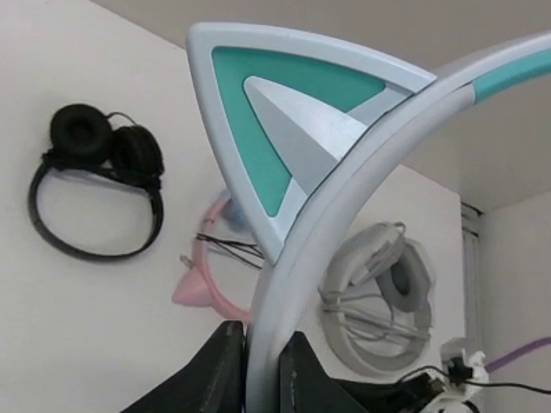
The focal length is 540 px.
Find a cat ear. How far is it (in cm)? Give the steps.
Location: (278, 120)
Edge pixels: (191, 29), (341, 159)
Size in the image = sqrt((341 - 191)^2 + (159 - 29)^2) = 198 px
Physical size ≈ 3.9 cm
Depth = focal length * physical size / size in the image = 540 * 3.9 / 198 = 10.6 cm
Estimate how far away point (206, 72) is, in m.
0.11
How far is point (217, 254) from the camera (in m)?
0.72
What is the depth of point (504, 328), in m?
1.03
